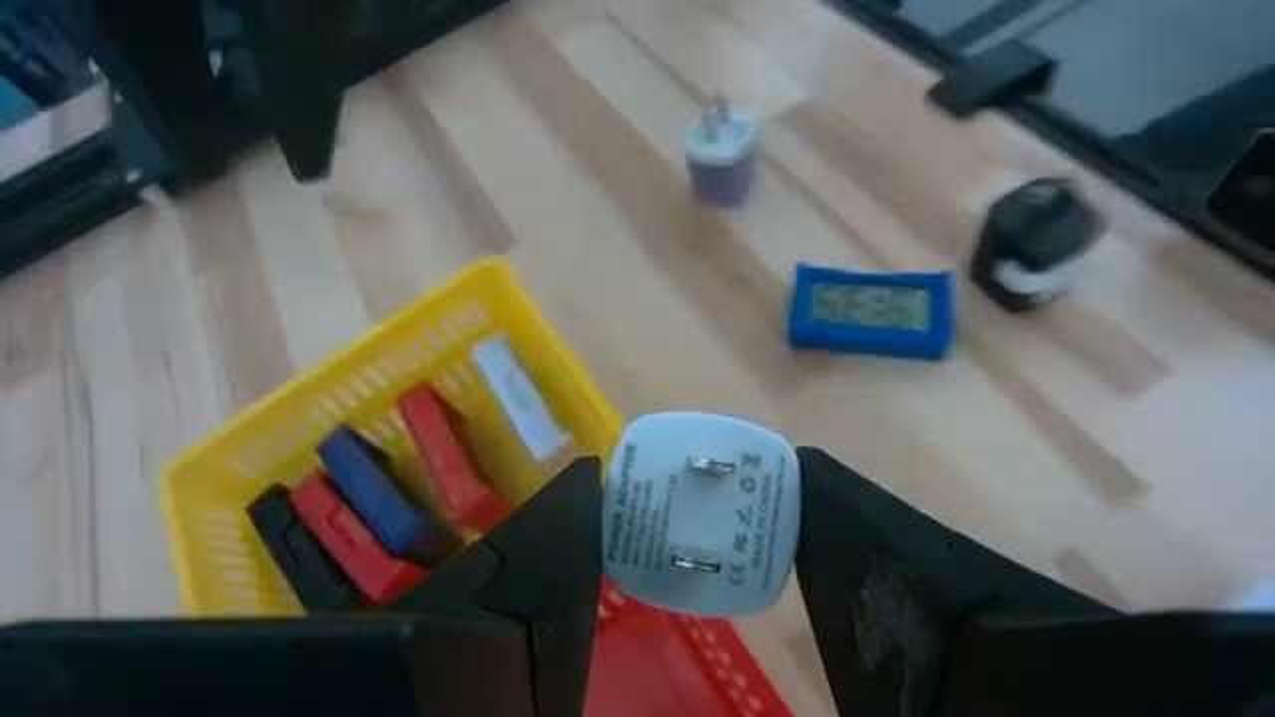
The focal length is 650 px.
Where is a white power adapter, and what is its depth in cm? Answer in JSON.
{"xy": [702, 496], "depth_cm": 9.6}
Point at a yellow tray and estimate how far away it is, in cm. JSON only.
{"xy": [259, 455], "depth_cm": 25.4}
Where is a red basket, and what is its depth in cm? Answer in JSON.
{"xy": [674, 666], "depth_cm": 22.0}
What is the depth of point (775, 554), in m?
0.09
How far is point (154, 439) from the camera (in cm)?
32.6
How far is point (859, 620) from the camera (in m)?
0.08
